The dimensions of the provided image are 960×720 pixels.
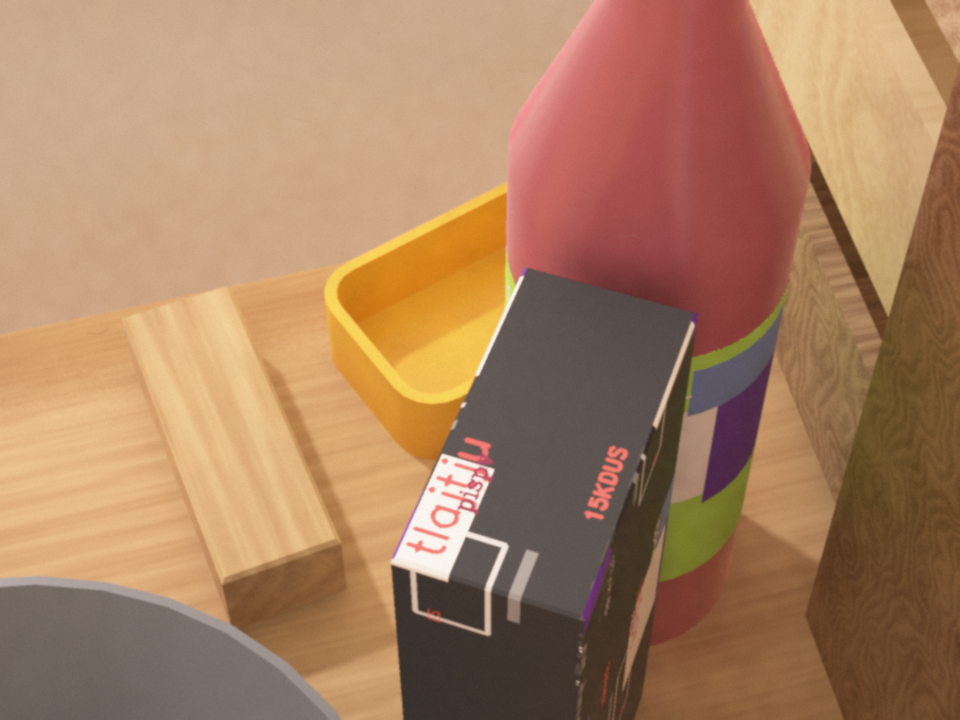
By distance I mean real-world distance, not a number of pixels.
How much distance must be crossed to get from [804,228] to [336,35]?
30.6cm

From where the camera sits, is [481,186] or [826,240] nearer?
[826,240]

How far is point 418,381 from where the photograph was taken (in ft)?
2.08

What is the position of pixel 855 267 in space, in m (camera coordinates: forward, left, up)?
(0.642, -0.135, 0.033)

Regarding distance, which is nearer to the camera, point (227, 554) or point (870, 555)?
point (870, 555)

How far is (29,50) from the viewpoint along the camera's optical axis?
767mm

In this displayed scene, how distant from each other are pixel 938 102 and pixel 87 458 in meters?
0.31

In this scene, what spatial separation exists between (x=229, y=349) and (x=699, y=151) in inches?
9.56

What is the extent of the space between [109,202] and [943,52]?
425 mm

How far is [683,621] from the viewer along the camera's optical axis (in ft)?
1.86

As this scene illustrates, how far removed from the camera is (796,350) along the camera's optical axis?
60.5 cm

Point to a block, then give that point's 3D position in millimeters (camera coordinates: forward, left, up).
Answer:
(234, 458), at (579, 80, -32)

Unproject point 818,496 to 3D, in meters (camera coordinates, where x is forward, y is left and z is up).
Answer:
(0.607, -0.115, -0.046)

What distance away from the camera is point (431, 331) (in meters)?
0.65

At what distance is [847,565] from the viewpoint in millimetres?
526

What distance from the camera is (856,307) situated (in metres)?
0.55

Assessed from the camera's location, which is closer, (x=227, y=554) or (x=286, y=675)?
(x=286, y=675)

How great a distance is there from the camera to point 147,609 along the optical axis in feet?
1.74
